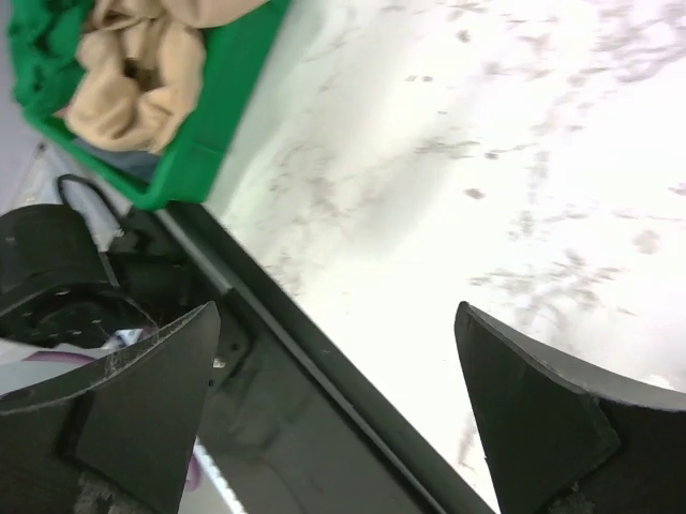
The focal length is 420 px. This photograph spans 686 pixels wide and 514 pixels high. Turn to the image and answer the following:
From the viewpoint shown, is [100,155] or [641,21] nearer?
[641,21]

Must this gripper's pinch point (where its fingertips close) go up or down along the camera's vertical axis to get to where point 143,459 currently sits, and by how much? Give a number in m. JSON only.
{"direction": "down", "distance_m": 0.025}

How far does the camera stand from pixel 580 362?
0.306ft

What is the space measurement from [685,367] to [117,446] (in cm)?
24.6

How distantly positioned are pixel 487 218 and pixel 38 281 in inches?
10.51

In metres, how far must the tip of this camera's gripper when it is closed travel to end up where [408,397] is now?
0.146

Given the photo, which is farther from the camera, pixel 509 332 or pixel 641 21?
pixel 641 21

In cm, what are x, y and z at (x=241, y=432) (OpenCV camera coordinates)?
(-7.7, 13.6, 32.5)

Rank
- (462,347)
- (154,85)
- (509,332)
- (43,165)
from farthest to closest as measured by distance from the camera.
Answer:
(43,165)
(154,85)
(462,347)
(509,332)

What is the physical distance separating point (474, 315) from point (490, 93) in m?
0.183

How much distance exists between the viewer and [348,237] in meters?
0.300

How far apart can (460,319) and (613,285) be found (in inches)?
4.97

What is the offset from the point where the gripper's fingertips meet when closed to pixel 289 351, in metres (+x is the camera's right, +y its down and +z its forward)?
(-0.037, 0.050, 0.167)

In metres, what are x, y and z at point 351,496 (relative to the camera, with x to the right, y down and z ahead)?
(0.007, 0.160, 0.279)

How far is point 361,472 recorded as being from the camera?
10.96 inches

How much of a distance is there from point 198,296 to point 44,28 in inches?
10.29

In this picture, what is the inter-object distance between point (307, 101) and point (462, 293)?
0.190m

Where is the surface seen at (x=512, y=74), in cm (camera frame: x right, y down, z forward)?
(10.5, -11.2, 25.3)

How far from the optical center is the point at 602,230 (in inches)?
8.83

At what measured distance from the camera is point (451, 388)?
0.257m

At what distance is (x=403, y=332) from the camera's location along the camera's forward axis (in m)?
0.274

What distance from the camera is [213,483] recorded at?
0.338 metres

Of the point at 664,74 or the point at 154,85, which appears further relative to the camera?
the point at 154,85

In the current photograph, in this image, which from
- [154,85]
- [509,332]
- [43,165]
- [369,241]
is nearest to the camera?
[509,332]

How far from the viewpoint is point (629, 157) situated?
0.725ft

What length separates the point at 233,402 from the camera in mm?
332

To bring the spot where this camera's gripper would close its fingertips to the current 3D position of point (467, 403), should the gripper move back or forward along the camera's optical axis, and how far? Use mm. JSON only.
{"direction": "forward", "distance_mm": 102}
